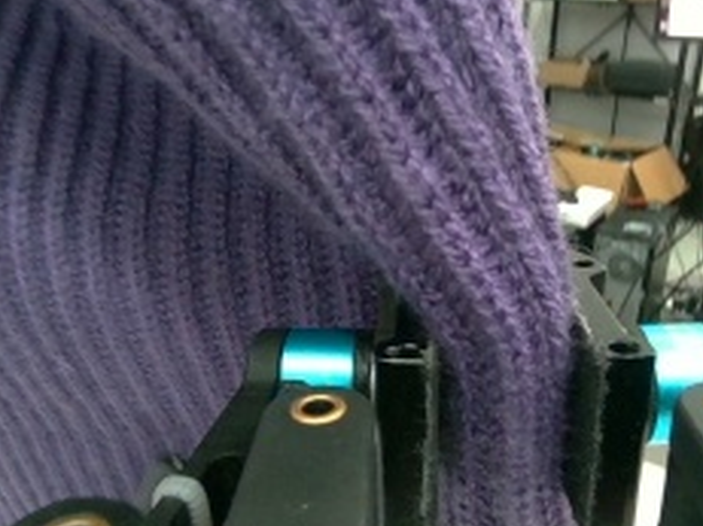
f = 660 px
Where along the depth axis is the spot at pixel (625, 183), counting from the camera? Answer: 229.3 cm
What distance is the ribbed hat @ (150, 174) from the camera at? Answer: 9.7 cm
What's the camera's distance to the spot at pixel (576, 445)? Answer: 8.5 cm
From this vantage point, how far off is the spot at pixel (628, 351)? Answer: 7.9 cm
